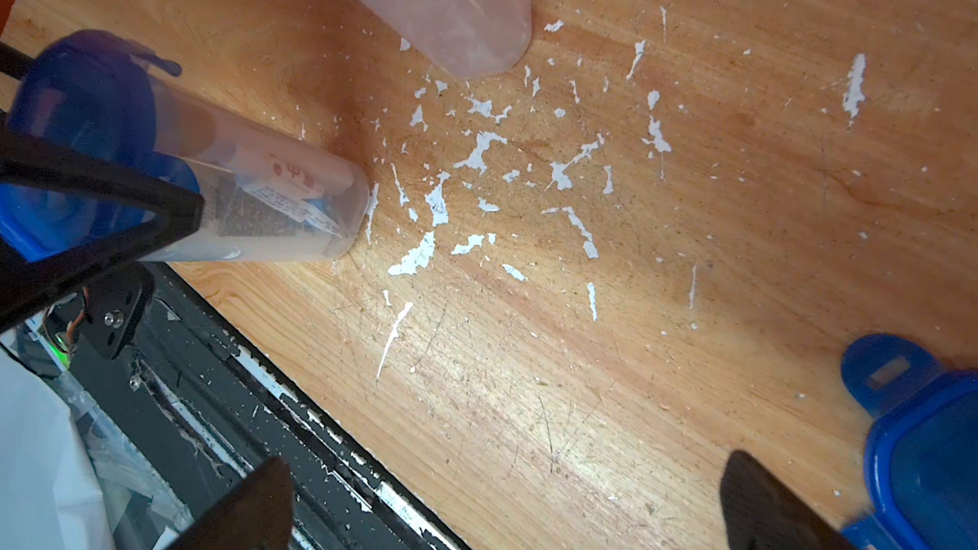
Input: Determine the left-right offset of the lid seen at [85, 97] from the fingertips. Answer in m. Round it.
Output: 0.15 m to the left.
Input: Does the TCP fall short of the lid seen at [85, 97] after 0.06 m along its heading? Return a boolean.
Output: True
